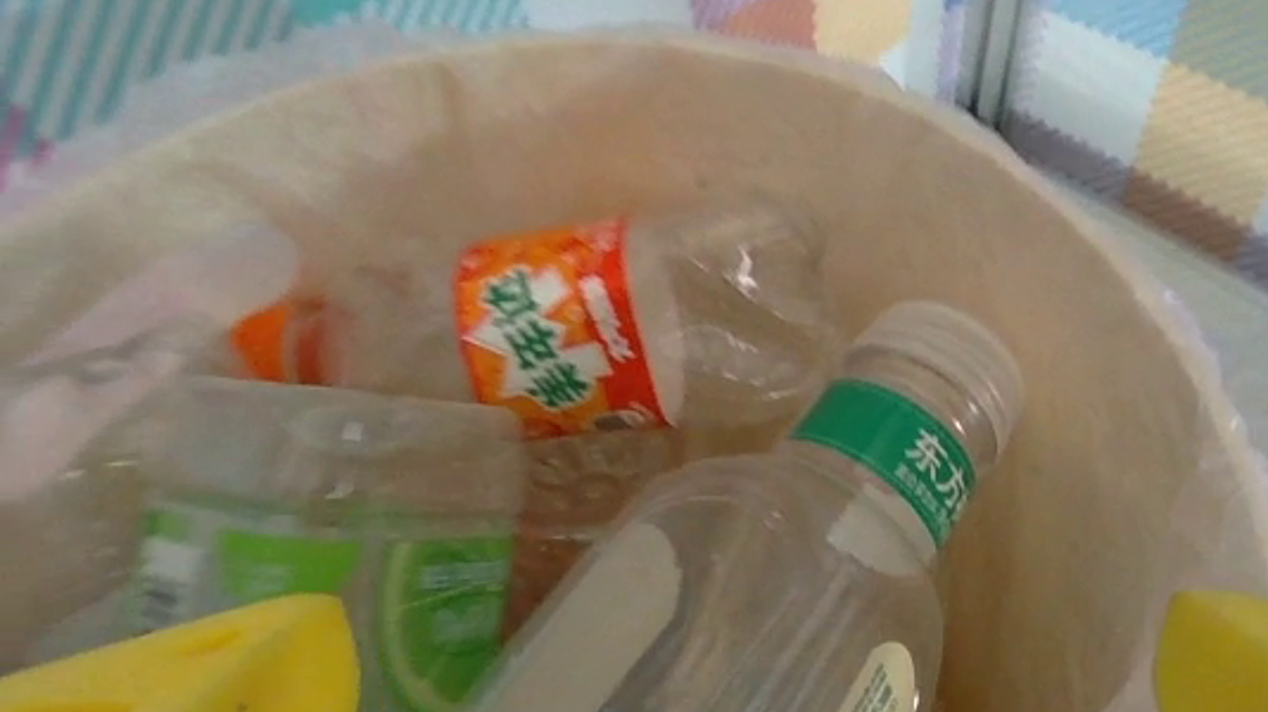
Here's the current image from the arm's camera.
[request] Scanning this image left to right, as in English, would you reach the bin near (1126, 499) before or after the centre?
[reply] After.
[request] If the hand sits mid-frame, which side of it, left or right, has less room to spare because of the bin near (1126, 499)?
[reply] Right.
